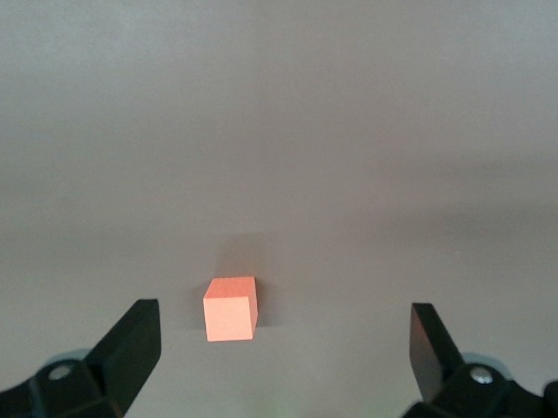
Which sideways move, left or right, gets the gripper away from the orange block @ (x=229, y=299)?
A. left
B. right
B
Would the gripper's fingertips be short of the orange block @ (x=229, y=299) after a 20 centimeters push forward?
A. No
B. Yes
B
